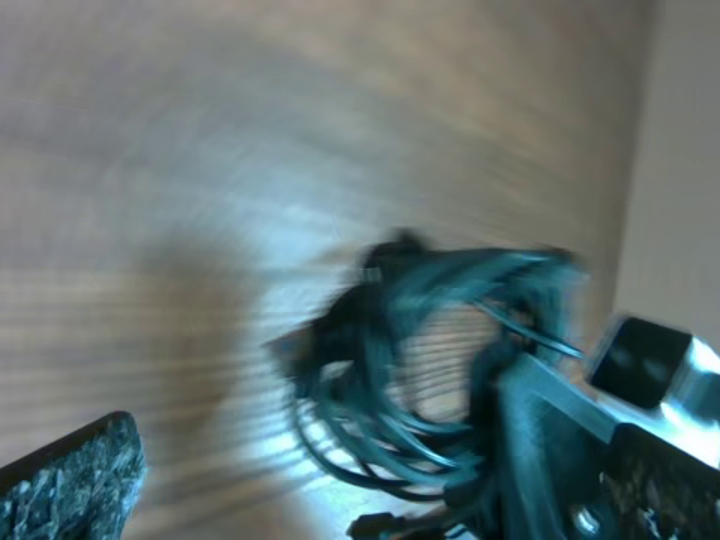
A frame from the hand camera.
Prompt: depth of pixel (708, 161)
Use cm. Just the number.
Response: 65.4

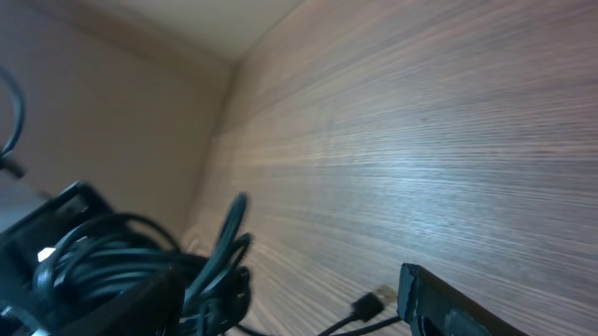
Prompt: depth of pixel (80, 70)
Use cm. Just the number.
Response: 82.0

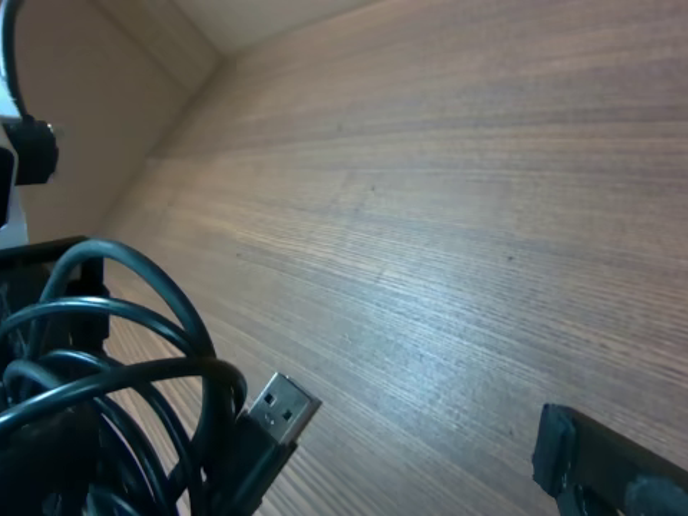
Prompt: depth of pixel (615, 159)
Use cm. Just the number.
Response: 28.8

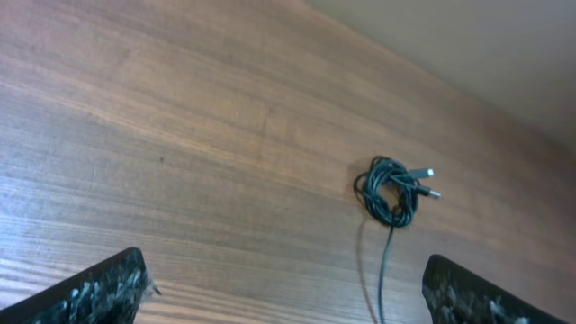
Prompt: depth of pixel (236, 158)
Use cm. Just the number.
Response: 30.5

